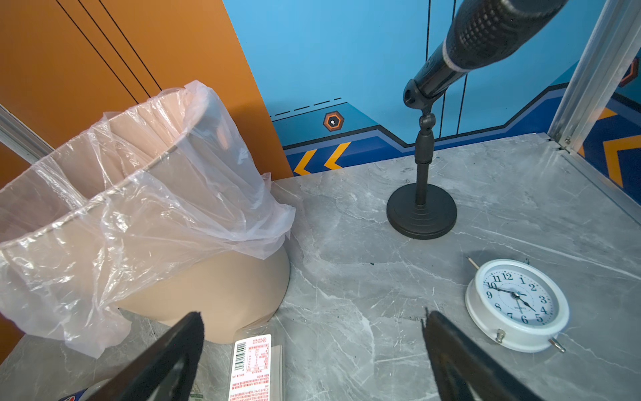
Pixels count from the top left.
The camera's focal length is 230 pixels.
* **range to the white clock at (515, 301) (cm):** 25.5
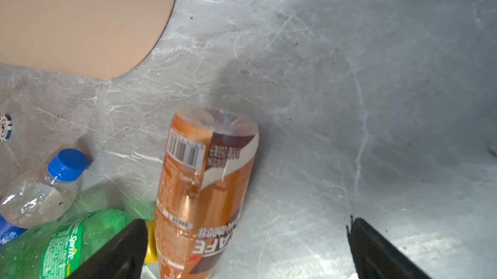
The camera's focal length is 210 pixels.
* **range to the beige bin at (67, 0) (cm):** 13.9
